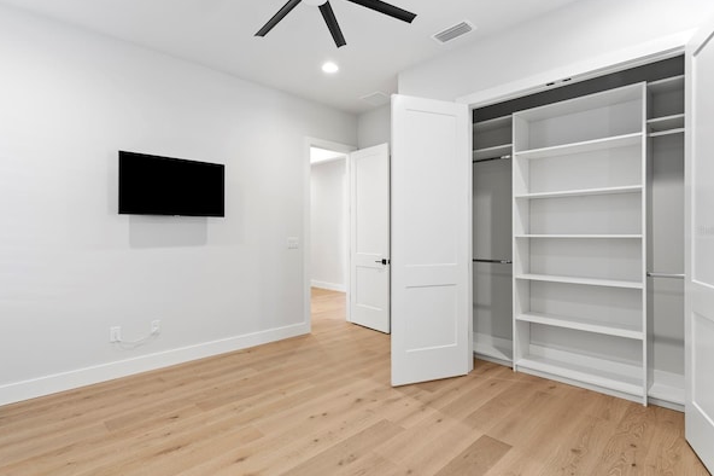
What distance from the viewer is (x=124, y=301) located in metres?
3.25

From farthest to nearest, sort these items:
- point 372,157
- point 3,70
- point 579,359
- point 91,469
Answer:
1. point 372,157
2. point 579,359
3. point 3,70
4. point 91,469

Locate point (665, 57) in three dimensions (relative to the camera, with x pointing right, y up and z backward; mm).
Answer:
(2003, 1174, -2364)

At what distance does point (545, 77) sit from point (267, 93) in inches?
115

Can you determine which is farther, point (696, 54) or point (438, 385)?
point (438, 385)

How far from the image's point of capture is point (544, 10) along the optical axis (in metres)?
2.77

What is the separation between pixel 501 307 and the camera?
3.84 metres

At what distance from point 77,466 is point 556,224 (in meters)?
3.86

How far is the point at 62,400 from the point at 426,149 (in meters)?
3.45

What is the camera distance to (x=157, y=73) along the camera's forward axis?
342cm

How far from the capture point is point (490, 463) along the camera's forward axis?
1999 mm

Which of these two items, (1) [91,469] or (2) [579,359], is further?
(2) [579,359]

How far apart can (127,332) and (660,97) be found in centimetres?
483

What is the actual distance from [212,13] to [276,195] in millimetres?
1968

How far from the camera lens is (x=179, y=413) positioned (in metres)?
2.57

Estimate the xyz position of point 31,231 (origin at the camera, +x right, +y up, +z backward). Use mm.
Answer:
(-2487, 53, -2794)

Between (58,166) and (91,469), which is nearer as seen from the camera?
(91,469)

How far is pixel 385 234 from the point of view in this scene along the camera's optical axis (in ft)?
15.0

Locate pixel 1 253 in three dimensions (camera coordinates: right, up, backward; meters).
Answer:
(-2.60, -0.11, -2.68)

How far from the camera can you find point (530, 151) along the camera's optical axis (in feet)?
10.3

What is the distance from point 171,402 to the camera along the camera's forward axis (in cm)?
274

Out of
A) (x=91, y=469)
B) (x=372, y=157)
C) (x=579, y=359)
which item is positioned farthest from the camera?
(x=372, y=157)

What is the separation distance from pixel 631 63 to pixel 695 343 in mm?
1814
